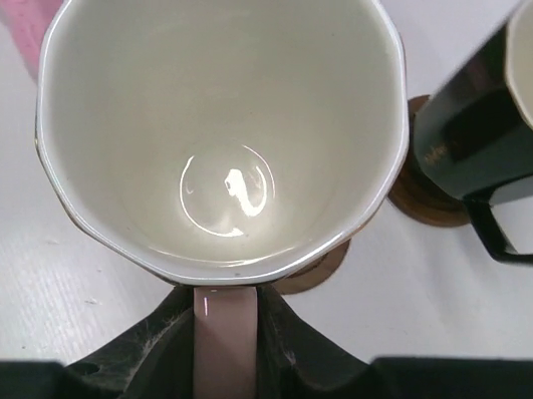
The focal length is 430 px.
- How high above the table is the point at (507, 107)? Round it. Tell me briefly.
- It's 11 centimetres up.
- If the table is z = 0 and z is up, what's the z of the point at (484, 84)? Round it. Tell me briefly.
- Its height is 10 centimetres.
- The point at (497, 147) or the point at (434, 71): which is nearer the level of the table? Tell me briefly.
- It's the point at (434, 71).
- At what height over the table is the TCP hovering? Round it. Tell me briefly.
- The tips are 11 centimetres up.
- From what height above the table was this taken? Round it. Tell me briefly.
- It's 26 centimetres up.
